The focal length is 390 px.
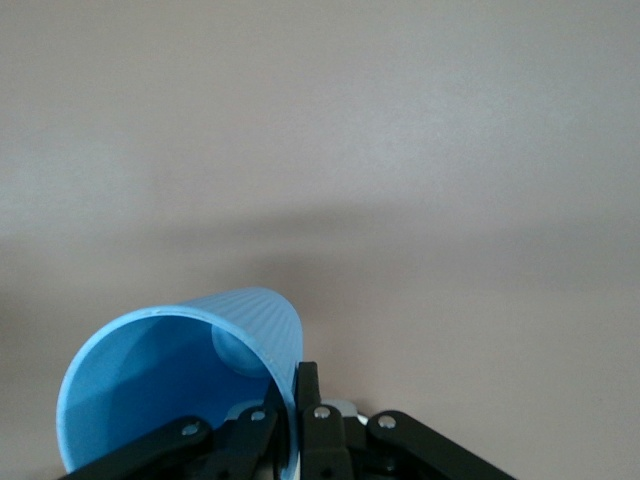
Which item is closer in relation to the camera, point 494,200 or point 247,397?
point 247,397

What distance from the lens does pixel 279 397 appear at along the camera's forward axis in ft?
0.428

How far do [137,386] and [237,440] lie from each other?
0.083 metres

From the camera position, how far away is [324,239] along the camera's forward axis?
450 mm

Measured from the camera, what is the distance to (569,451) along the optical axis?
18.41 inches

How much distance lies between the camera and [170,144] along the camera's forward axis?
44.6 cm

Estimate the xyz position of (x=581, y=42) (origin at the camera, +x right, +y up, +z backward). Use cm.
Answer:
(26.5, 20.4, -39.2)

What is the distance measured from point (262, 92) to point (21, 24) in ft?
0.940

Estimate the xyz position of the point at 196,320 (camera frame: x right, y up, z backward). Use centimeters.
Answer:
(-7.1, -4.5, -21.8)

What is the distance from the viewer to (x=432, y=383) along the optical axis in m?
0.468

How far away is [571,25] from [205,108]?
39.4 cm

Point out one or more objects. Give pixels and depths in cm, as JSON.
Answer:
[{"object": "raised blue cup", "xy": [185, 375], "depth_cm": 19.7}]

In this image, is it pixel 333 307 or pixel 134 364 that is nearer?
pixel 134 364

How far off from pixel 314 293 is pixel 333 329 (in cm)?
5.0

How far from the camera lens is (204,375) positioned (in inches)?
8.26

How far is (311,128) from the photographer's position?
430 millimetres

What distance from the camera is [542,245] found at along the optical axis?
1.409 ft

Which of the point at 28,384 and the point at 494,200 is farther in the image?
the point at 28,384
